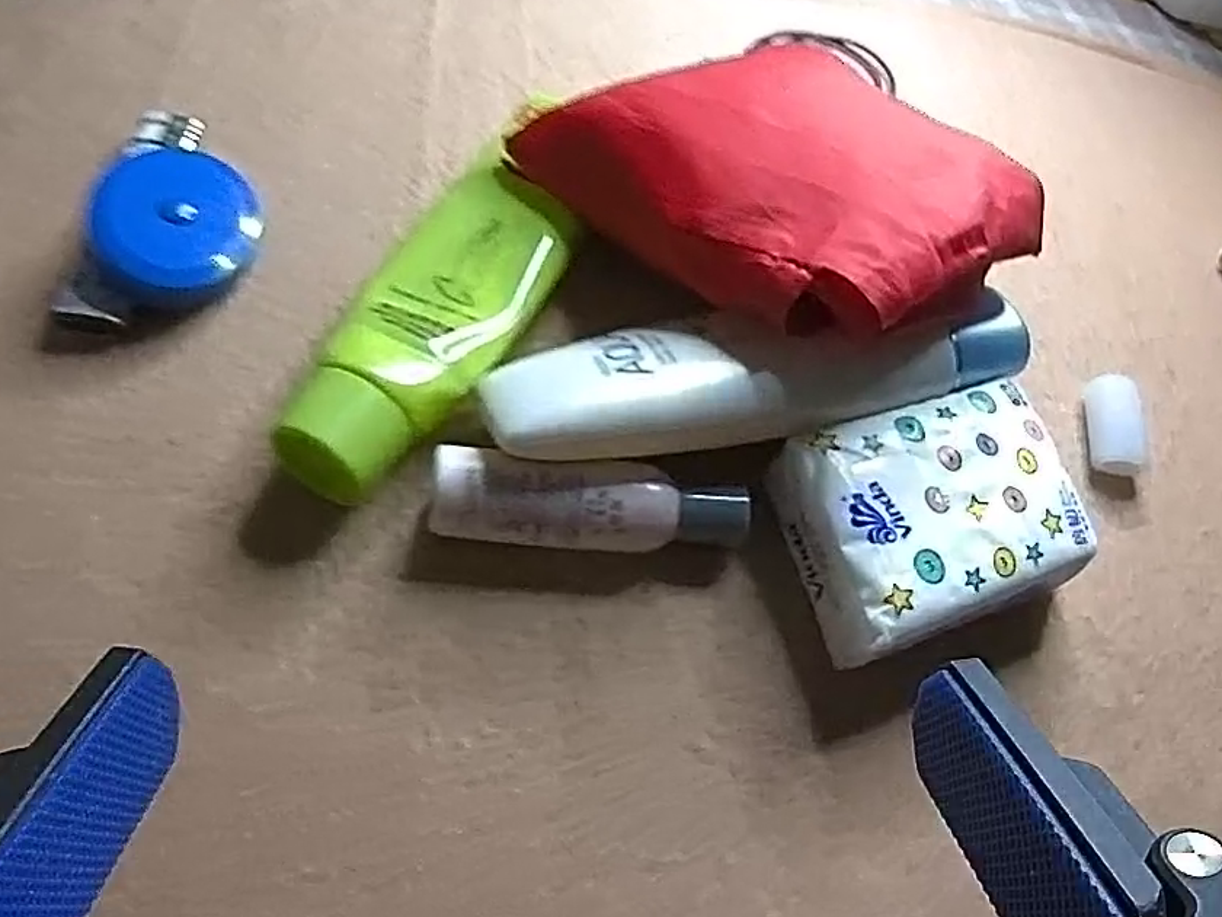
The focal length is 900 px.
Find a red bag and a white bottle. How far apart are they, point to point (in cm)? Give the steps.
Red bag: pixel (780, 187), depth: about 20.6 cm
White bottle: pixel (489, 495), depth: about 19.2 cm
Difference in the image plane: about 9.9 cm
Depth difference = 20.6 - 19.2 = 1.4 cm
Total distance = sqrt(difference in the image plane^2 + depth difference^2) = sqrt(9.9^2 + 1.4^2) = 10.0 cm
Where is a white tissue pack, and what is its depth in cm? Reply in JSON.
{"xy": [934, 515], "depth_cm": 18.7}
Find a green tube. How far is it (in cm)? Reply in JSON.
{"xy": [457, 291], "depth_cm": 22.7}
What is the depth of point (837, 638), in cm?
18.6
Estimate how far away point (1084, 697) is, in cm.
19.5
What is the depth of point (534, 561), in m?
0.20
